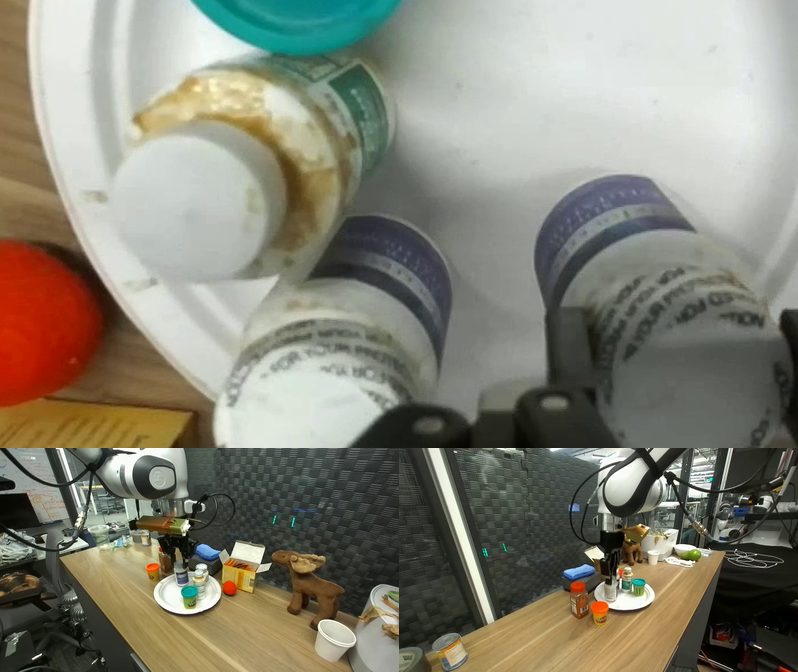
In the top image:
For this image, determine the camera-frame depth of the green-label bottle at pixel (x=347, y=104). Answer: 18.5 cm
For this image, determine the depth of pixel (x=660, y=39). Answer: 21.7 cm
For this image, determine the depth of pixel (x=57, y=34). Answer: 22.4 cm
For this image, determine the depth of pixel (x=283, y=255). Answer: 16.8 cm
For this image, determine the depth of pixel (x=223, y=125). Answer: 15.2 cm
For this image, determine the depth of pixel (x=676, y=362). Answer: 14.8 cm
